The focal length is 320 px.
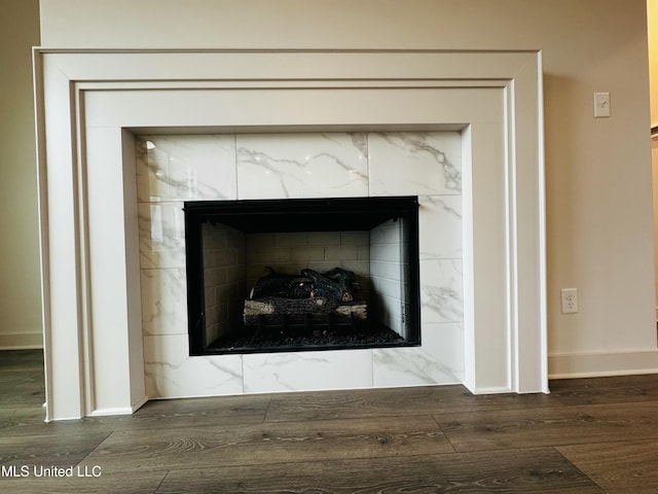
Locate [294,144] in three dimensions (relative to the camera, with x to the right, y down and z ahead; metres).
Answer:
(-0.15, -0.46, 1.46)

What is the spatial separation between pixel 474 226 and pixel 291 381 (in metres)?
1.06

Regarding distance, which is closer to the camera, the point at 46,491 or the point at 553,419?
the point at 46,491

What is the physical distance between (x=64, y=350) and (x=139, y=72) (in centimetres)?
115

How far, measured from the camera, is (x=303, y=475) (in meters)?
0.91

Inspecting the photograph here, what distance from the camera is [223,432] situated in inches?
45.3

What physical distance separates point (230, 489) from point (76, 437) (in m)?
0.70

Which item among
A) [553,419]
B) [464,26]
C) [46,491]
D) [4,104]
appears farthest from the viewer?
[4,104]

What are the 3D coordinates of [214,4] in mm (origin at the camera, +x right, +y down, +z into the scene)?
(-475, -1004, 1342)

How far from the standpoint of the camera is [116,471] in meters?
0.96

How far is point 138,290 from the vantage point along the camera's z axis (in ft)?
4.60

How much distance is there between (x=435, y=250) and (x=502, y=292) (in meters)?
0.33

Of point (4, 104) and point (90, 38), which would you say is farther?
point (4, 104)

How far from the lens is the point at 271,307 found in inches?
64.7

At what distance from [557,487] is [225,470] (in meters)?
0.91

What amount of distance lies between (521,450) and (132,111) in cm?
188

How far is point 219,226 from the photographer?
1667 millimetres

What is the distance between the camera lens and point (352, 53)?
1.36 m

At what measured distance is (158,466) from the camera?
97 cm

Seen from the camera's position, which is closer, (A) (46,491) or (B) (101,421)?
(A) (46,491)

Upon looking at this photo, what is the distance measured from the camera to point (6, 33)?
2.23 metres

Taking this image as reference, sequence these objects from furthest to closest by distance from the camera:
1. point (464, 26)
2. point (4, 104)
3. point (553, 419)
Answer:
1. point (4, 104)
2. point (464, 26)
3. point (553, 419)

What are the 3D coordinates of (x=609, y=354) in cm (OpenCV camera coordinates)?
(132, 51, 153)
